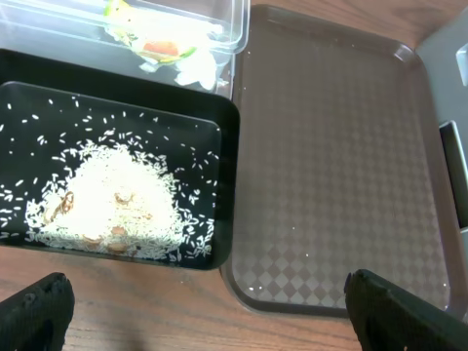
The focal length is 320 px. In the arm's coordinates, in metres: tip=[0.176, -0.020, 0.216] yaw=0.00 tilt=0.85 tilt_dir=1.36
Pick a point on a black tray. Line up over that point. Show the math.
Black tray: at (11, 83)
Spot straight below the gripper: (149, 295)
Offset right in the image ≈ -0.164 m
Offset up in the image ≈ 0.212 m
Image right, in the arm's axes = (cos(yaw), sin(yaw)) = (cos(0.00), sin(0.00)) = (1.000, 0.000)
Image up, in the arm's axes = (-sin(yaw), cos(yaw)) = (0.000, 1.000)
Move = offset right × image right + offset up × image up = -0.164 × (1.000, 0.000) + 0.212 × (0.000, 1.000) = (-0.164, 0.212) m
New position = tip + move = (0.176, -0.020) + (-0.164, 0.212) = (0.012, 0.192) m
Distance to move = √((-0.164)² + 0.212²) = 0.268 m
Lined up to begin with (within 0.02 m)? 0.268 ≥ 0.02, so no
